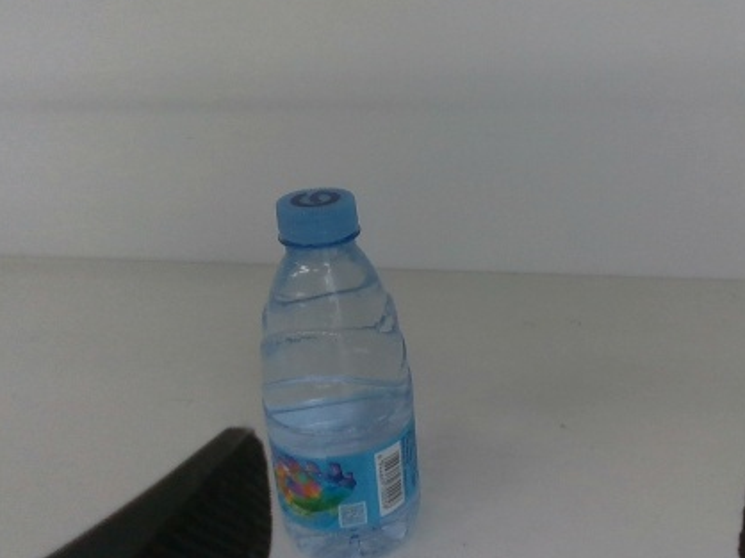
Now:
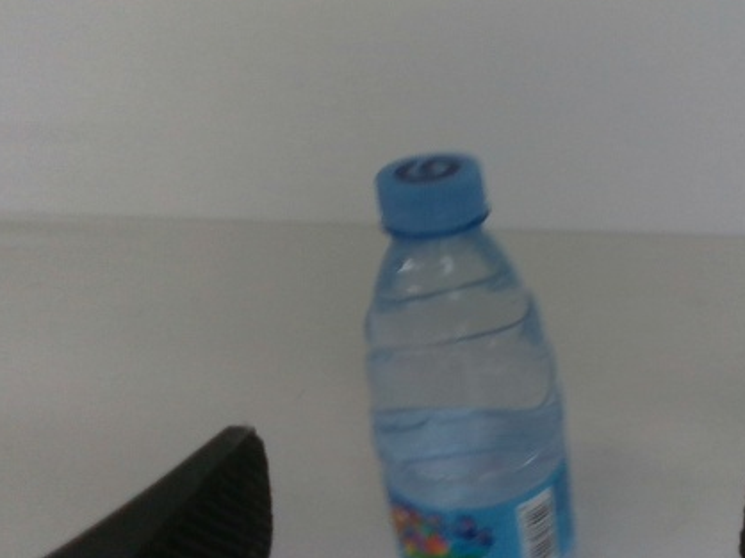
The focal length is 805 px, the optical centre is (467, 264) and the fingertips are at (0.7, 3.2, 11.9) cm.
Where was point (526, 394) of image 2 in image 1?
[385, 369]
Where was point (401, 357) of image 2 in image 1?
[290, 339]
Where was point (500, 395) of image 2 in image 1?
[366, 369]
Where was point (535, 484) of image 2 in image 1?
[389, 438]
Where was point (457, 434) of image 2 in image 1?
[330, 399]
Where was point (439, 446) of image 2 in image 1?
[316, 409]
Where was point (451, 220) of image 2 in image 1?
[332, 235]
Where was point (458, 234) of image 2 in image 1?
[337, 246]
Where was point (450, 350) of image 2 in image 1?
[328, 334]
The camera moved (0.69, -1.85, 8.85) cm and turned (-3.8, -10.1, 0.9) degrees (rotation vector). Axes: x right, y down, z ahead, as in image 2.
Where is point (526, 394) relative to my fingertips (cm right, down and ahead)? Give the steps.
Same point in image 1: (385, 369)
Lens distortion: small
With the camera's turn undone = (385, 369) rotated by (3.8, 10.1, -0.9) degrees = (529, 315)
Parallax in y = 315 - 394 = -79 px
Pixels from centre = 315 - 264 = 51 px
Depth = (focal length × move down - pixels from centre × move ahead) / parallax = (805 × (-1.85) - 51 × 8.85) / (-79) = (-1489.25 - 451.35) / (-79) = -1940.6 / (-79) = 24.6 cm
Right of the camera = (x - centre x) × depth / focal length = (526 - 467) × 24.6 / 805 = 1.8 cm
Down from the camera = (y - centre y) × depth / focal length = (394 - 264) × 24.6 / 805 = 4.0 cm
From the fingertips = (right, down, depth) - fingertips = (1.8, 4.0, 24.6) - (0.7, 3.2, 11.9) = (1.1, 0.8, 12.7) cm
Between the fingers? no
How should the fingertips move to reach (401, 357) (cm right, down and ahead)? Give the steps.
Same point in image 1: (290, 339)
Lens distortion: small
With the camera's turn undone = (290, 339) rotated by (3.8, 10.1, -0.9) degrees = (436, 286)
Parallax in y = 286 - 357 = -71 px
Pixels from centre = 286 - 264 = 22 px
Depth = (focal length × move down - pixels from centre × move ahead) / parallax = (805 × (-1.85) - 22 × 8.85) / (-71) = (-1489.25 - 194.7) / (-71) = -1683.95 / (-71) = 23.7 cm
Right of the camera = (x - centre x) × depth / focal length = (401 - 467) × 23.7 / 805 = -1.9 cm
Down from the camera = (y - centre y) × depth / focal length = (357 - 264) × 23.7 / 805 = 2.7 cm
From the fingertips = (right, down, depth) - fingertips = (-1.9, 2.7, 23.7) - (0.7, 3.2, 11.9) = (-2.6, -0.5, 11.8) cm
Between the fingers? no
